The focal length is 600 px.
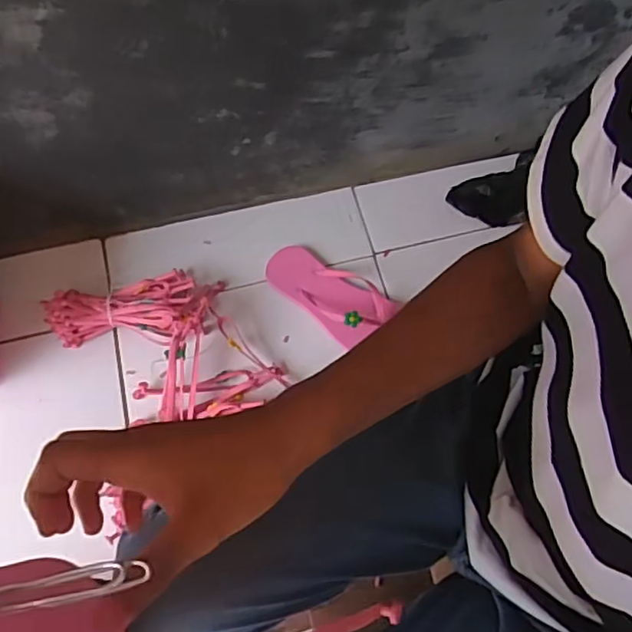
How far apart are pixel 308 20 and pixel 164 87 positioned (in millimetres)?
182

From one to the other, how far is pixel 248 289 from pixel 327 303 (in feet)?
0.394

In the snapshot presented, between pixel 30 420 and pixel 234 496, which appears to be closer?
pixel 234 496

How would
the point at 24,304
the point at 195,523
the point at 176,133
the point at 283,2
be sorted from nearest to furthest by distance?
the point at 195,523, the point at 283,2, the point at 176,133, the point at 24,304

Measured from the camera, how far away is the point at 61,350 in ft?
2.795

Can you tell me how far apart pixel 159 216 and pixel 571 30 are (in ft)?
2.001

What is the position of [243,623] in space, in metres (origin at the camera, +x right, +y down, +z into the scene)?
(-0.052, 0.220, 0.427)

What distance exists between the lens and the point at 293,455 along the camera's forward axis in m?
0.322

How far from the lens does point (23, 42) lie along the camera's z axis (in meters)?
0.605

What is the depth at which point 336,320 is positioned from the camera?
0.798m

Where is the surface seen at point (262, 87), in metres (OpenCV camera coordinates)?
(-0.065, -0.279, 0.726)

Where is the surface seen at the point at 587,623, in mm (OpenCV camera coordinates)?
(202, 228, 441)

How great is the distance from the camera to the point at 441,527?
509 mm

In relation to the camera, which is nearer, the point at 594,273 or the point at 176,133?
the point at 594,273

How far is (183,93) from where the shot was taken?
70.6 centimetres

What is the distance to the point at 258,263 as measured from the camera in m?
0.884

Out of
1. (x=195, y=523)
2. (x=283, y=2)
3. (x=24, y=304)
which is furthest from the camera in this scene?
(x=24, y=304)

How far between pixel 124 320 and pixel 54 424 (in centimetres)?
18.2

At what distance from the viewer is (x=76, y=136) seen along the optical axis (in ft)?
2.375

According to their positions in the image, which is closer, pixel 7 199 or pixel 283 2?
pixel 283 2

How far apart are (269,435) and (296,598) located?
0.642ft

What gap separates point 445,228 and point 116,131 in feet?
1.575

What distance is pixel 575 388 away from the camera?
1.101 ft
